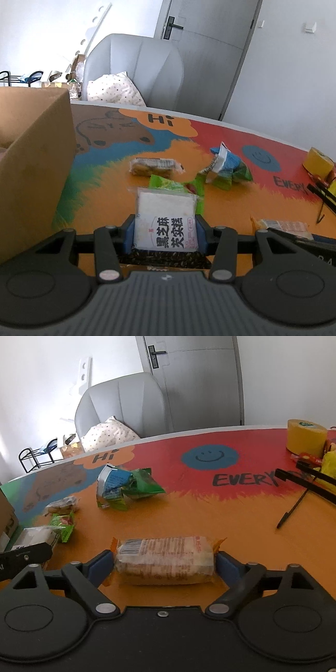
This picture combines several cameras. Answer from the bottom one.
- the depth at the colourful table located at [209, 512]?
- Close to 8.4 inches.
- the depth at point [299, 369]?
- Close to 23.3 inches.
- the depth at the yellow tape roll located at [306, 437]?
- Close to 9.5 inches.
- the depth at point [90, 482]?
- Close to 12.5 inches.
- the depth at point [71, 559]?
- Close to 7.5 inches.
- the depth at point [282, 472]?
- Close to 8.8 inches.
